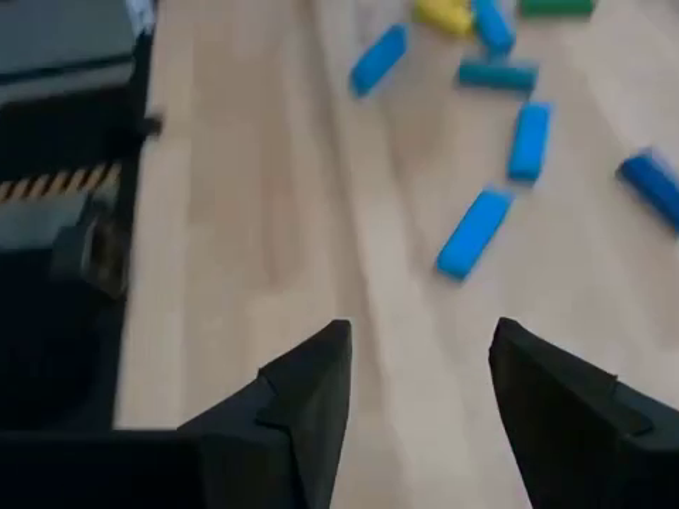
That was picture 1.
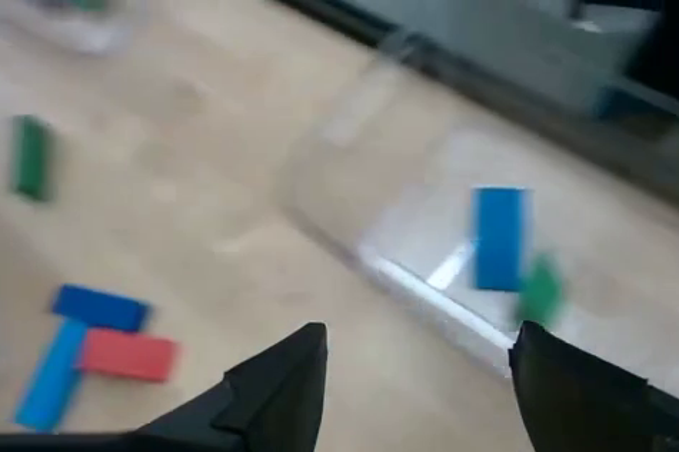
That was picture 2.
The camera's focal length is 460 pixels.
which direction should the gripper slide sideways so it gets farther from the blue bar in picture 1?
left
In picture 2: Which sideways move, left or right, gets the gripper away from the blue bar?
left
